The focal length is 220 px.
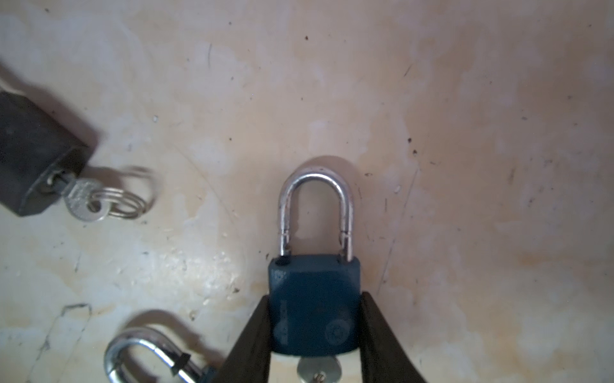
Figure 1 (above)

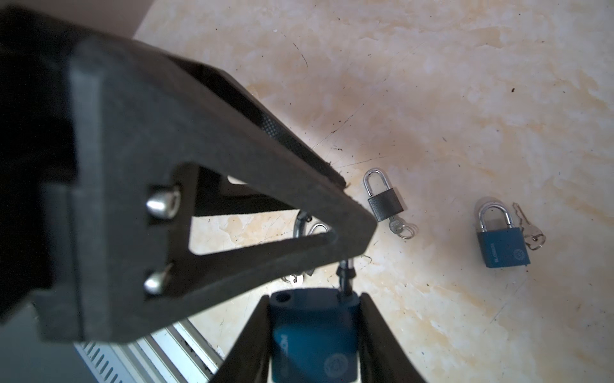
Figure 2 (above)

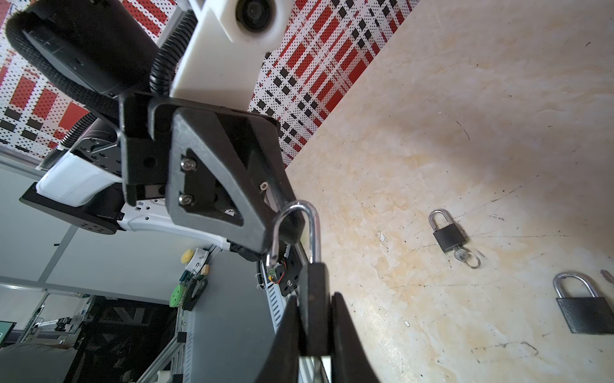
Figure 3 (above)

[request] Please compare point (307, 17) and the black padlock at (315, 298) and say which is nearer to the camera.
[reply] The black padlock at (315, 298).
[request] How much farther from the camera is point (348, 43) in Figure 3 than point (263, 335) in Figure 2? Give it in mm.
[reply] 586 mm.
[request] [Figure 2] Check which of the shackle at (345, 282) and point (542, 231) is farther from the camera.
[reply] Point (542, 231).
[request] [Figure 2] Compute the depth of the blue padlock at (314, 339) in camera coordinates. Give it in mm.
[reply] 79 mm.
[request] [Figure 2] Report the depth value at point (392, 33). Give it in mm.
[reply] 301 mm.
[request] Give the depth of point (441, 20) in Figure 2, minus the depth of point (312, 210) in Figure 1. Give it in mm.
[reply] 195 mm.
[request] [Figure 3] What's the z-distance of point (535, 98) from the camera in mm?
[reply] 312 mm.
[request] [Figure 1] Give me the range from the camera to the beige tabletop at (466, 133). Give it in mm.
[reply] 96 mm.
